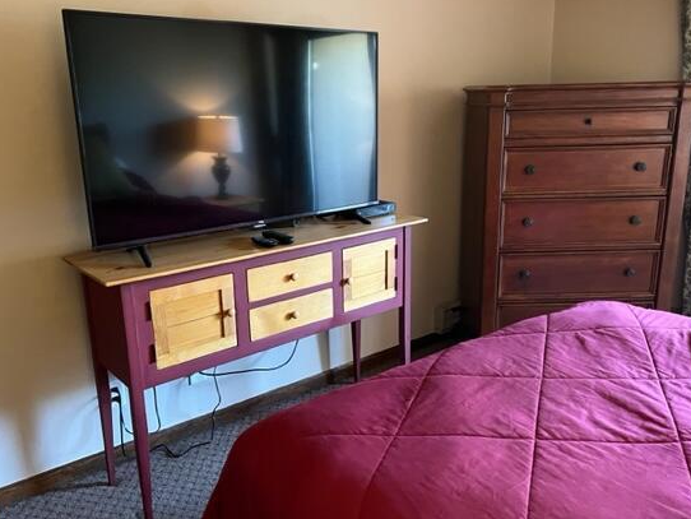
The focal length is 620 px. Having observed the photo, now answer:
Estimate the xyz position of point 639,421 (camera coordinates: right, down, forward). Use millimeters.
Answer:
(664, 366, 1413)

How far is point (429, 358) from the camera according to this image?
5.74 ft

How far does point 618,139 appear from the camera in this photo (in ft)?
9.70

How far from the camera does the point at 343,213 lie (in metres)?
2.68

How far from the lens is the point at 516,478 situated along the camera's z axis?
122 cm

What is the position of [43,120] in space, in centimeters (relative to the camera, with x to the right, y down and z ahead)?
(-100, -46, 206)

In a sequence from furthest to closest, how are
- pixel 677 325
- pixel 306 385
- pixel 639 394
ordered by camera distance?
pixel 306 385 > pixel 677 325 > pixel 639 394

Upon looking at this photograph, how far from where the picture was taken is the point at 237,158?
2.24m

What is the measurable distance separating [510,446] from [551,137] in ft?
6.56

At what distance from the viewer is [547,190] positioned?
9.93ft

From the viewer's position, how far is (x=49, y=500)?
226cm

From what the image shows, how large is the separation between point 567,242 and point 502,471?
2.08 meters

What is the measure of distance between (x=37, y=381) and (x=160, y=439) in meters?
0.57

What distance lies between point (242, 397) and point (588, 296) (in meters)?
1.80

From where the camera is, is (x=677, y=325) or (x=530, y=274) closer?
(x=677, y=325)

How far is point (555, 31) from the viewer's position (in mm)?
3666

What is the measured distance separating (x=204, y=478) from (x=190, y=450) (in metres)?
0.20

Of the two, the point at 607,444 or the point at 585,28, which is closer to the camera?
the point at 607,444

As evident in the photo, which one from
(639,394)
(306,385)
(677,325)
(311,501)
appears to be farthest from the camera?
(306,385)

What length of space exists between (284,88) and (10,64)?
908 mm

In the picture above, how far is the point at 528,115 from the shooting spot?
2939 millimetres

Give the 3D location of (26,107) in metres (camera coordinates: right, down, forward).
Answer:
(-1.04, -0.50, 2.02)

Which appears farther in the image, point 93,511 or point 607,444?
point 93,511
